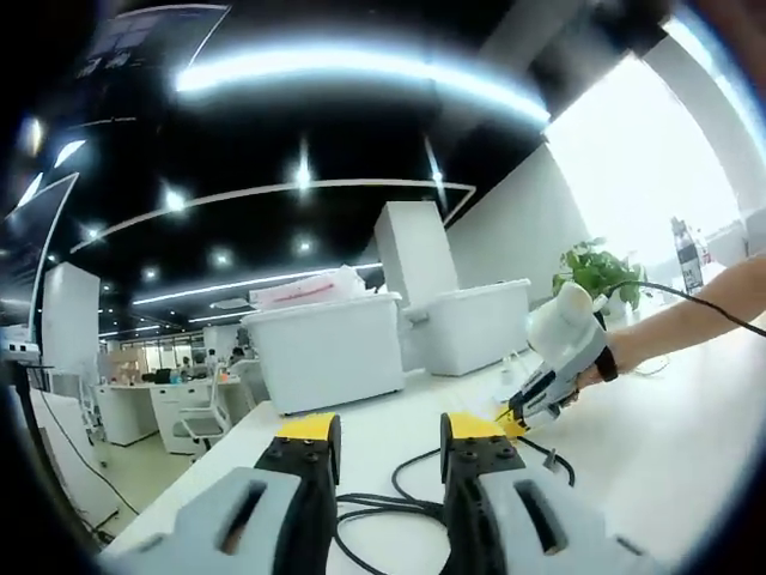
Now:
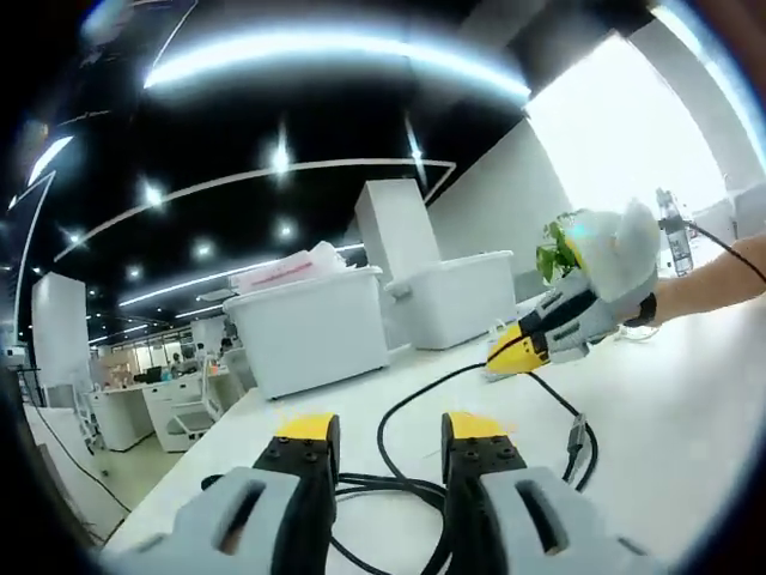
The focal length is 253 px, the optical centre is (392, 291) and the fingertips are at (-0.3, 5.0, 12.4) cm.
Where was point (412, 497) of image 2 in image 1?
[422, 518]
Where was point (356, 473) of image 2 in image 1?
[366, 493]
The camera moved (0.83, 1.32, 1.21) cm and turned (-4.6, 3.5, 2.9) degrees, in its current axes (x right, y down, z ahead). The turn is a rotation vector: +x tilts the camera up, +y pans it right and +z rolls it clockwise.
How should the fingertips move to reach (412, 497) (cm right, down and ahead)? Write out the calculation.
Match in image 1: (422, 518)
Lens distortion: too large to triangulate
Depth ≈ 14.5 cm
Right of the camera ≈ 1.5 cm
Down from the camera ≈ 15.7 cm
Offset = (right, down, depth) - fingertips = (1.5, 15.7, 14.5) - (-0.3, 5.0, 12.4) = (1.8, 10.7, 2.1) cm
Is that point where the fingertips would close? no
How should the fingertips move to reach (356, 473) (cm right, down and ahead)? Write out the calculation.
Match in image 1: (366, 493)
Lens distortion: too large to triangulate
Depth ≈ 18.8 cm
Right of the camera ≈ -3.3 cm
Down from the camera ≈ 16.8 cm
Offset = (right, down, depth) - fingertips = (-3.3, 16.8, 18.8) - (-0.3, 5.0, 12.4) = (-3.0, 11.8, 6.4) cm
Is that point where the fingertips would close? no
